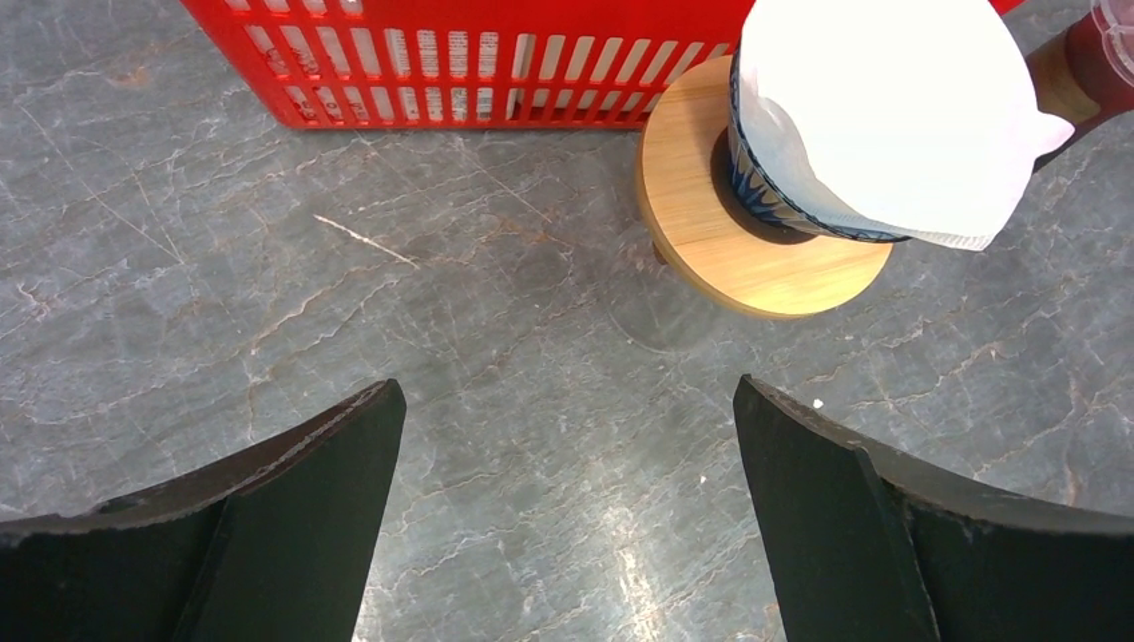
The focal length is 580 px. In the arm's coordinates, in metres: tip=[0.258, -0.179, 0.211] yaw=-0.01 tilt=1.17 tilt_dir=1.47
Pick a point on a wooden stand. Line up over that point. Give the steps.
Wooden stand: pixel (777, 273)
Spot straight below the gripper: (501, 447)
Gap right in the picture ≈ 0.098 m
Gap up in the picture ≈ 0.060 m
Picture right, in the arm's axes = (cos(yaw), sin(yaw)) = (cos(-0.01), sin(-0.01)) = (1.000, -0.010)
Picture up, in the arm's axes = (-sin(yaw), cos(yaw)) = (0.010, 1.000)
Move = gap right × picture right + gap up × picture up = 0.098 × (1.000, -0.010) + 0.060 × (0.010, 1.000) = (0.099, 0.059) m
Goal = tip + move = (0.258, -0.179) + (0.099, 0.059) = (0.357, -0.120) m
Length of the move = √(0.099² + 0.059²) = 0.115 m
Lined up before moving (within 0.02 m)? 0.115 ≥ 0.02, so no
